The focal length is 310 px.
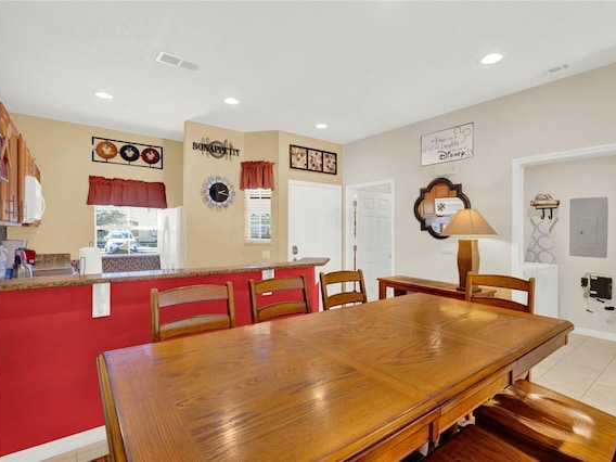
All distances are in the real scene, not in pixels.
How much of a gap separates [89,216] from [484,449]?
4931mm

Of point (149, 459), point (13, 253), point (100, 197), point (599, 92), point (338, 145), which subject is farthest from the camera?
point (338, 145)

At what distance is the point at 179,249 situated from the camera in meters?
4.12

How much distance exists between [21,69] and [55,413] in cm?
284

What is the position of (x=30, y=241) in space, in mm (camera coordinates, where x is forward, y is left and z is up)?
(3910, 3423, -126)

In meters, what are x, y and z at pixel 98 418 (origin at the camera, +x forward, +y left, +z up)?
(1.97, 1.31, -1.17)

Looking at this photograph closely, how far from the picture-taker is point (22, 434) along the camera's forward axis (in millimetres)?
1778

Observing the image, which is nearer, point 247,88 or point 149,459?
point 149,459

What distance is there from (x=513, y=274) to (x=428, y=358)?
104 inches

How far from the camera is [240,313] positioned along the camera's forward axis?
97.8 inches

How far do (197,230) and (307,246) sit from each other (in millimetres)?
1542

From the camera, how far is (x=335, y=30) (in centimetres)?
221

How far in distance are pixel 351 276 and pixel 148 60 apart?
2.43 meters

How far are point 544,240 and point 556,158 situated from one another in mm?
1990

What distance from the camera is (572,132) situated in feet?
9.02

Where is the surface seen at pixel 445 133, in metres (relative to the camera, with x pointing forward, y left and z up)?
(3.70, -1.65, 1.16)

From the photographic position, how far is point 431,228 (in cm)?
383

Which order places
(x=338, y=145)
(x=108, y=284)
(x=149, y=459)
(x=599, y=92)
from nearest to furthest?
(x=149, y=459) → (x=108, y=284) → (x=599, y=92) → (x=338, y=145)

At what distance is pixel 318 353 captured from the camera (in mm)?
1204

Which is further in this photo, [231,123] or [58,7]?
[231,123]

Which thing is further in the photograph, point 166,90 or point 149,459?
point 166,90

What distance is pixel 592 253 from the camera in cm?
395

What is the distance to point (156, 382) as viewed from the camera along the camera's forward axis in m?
0.99
